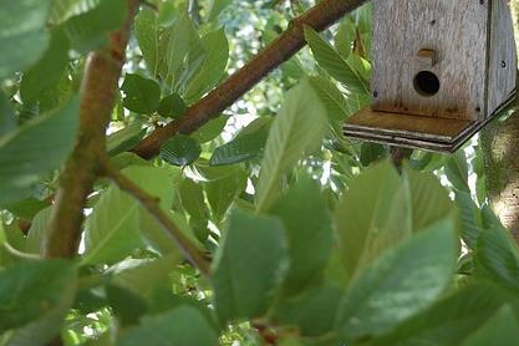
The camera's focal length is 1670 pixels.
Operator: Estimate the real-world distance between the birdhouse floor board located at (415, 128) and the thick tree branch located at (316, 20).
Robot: 22 cm
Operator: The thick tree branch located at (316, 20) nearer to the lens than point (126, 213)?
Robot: no
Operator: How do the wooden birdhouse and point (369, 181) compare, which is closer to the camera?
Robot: point (369, 181)
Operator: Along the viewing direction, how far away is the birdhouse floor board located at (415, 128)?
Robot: 217 cm
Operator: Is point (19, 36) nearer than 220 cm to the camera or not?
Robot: yes
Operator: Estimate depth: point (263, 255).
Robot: 124 cm
